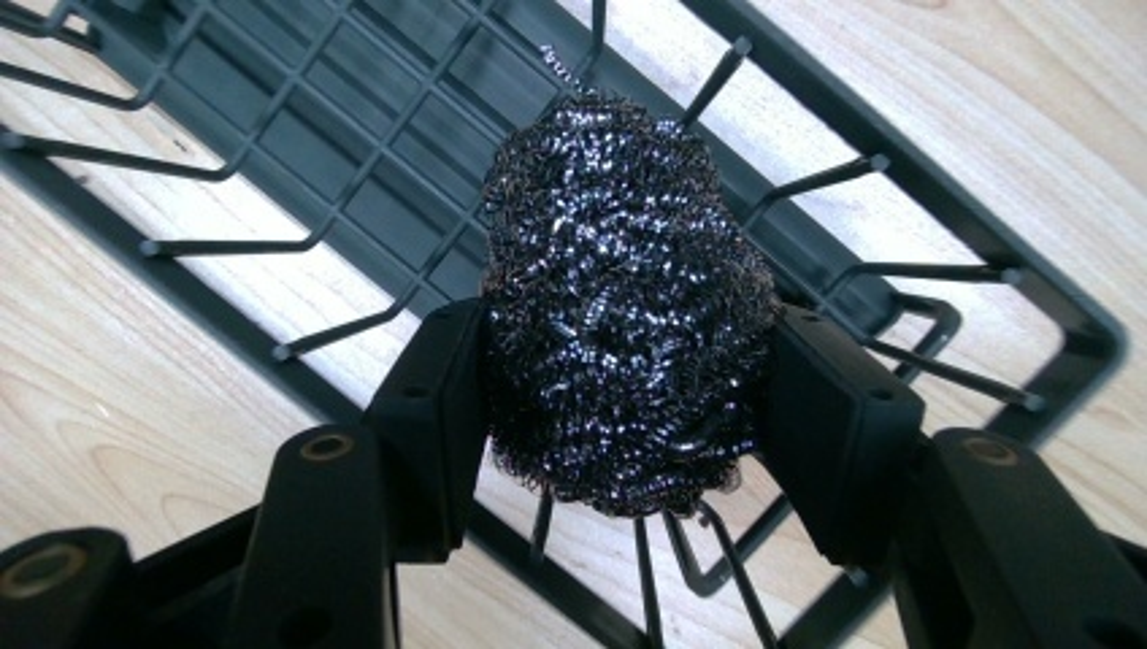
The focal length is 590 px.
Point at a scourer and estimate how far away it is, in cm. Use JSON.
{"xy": [631, 296], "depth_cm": 7.6}
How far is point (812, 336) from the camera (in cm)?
8.5
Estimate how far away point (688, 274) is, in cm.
7.7
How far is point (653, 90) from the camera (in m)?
0.154
